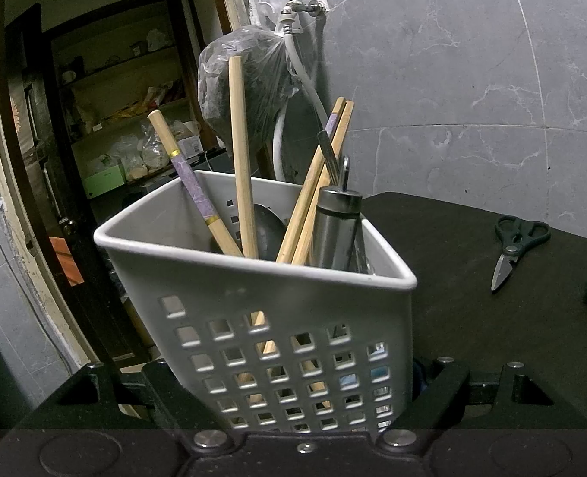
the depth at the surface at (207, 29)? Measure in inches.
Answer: About 59.8 inches
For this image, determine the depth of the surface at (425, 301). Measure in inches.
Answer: About 11.6 inches
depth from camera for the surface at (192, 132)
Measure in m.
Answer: About 1.906 meters
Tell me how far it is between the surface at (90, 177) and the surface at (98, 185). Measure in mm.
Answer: About 70 millimeters
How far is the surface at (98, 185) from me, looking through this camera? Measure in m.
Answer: About 1.655 meters
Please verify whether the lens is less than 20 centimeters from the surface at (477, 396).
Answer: Yes
